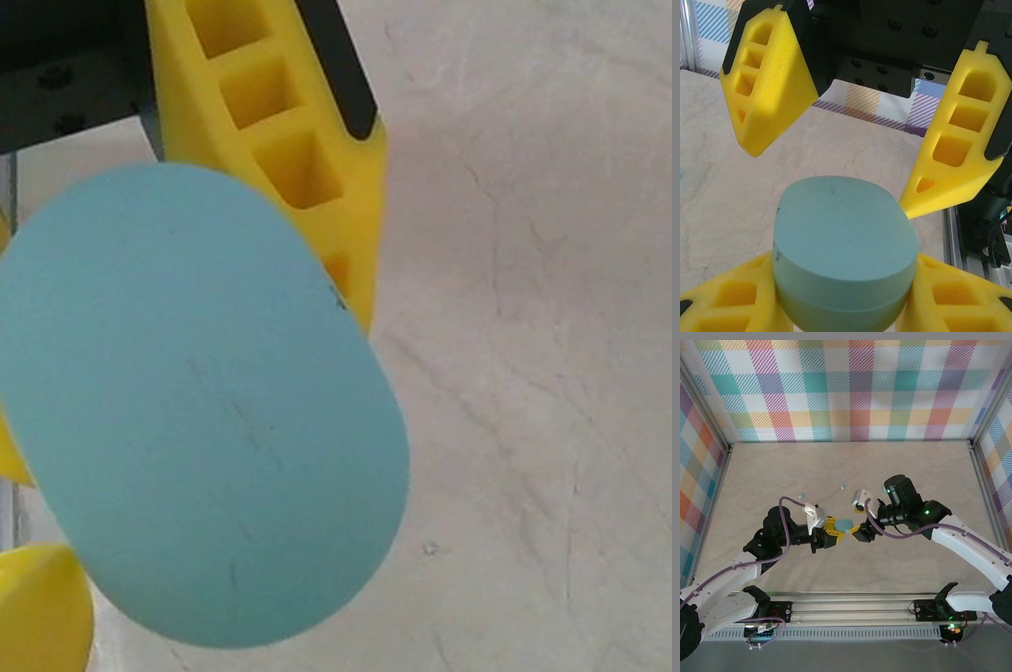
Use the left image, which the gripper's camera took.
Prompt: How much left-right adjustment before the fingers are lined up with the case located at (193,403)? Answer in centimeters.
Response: left 2.2

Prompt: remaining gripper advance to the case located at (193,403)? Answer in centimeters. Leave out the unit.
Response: 0.6

